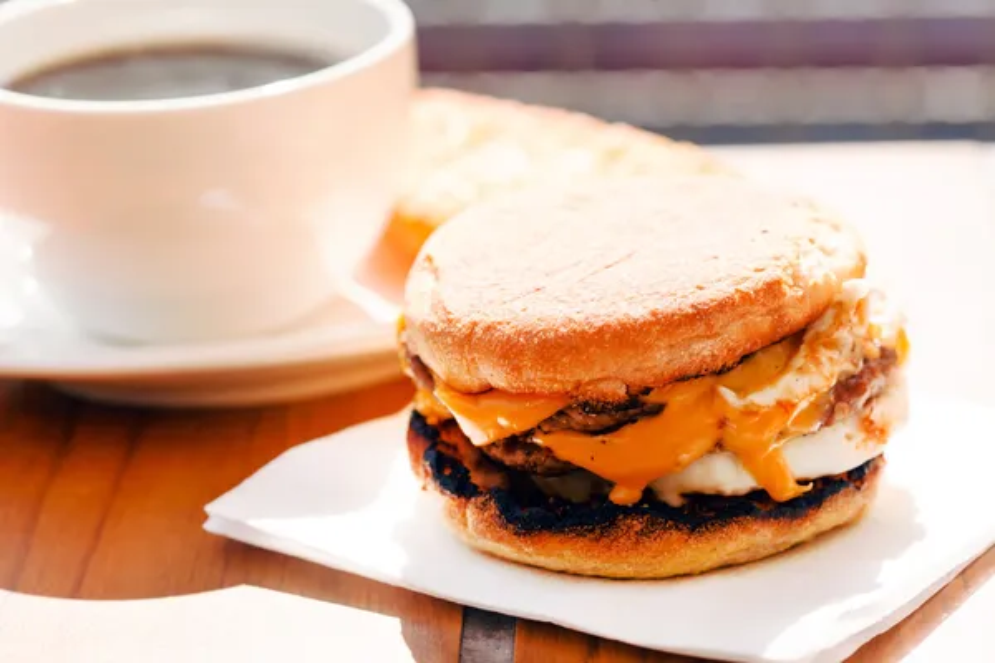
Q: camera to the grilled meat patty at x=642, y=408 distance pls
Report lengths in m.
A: About 0.43 meters
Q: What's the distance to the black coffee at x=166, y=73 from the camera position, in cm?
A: About 55 centimeters
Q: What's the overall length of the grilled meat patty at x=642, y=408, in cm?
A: About 9 centimeters
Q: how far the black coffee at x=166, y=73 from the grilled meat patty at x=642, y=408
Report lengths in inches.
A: About 7 inches
